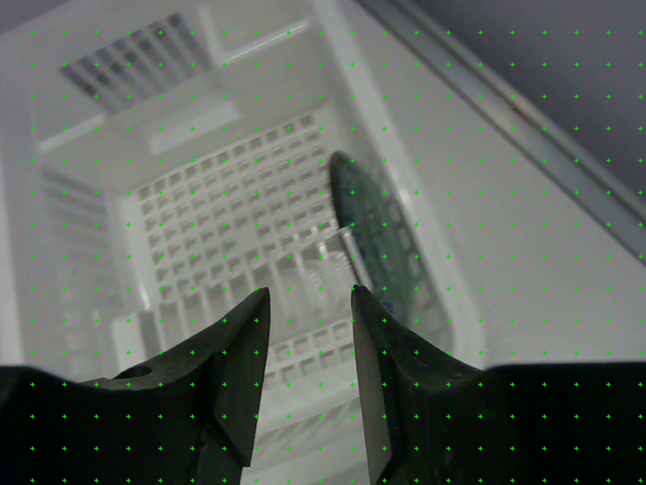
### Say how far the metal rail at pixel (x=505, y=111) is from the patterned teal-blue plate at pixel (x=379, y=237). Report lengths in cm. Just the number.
21.8

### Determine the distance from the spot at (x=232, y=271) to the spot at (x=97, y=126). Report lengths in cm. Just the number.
18.5

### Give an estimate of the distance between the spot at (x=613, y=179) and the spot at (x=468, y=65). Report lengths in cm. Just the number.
18.3

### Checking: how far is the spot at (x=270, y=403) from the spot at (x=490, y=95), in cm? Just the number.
37.3

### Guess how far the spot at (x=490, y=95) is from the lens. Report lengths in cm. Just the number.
40.8

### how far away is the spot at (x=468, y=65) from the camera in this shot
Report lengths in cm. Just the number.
42.2

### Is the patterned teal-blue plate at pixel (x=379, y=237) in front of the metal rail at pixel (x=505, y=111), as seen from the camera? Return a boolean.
true

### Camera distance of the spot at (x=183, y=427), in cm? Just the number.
6.1

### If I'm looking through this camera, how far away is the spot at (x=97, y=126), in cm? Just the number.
37.0

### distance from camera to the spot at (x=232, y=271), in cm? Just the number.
39.9

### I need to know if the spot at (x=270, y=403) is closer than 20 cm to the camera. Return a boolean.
false

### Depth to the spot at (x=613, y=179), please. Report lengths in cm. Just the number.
37.2

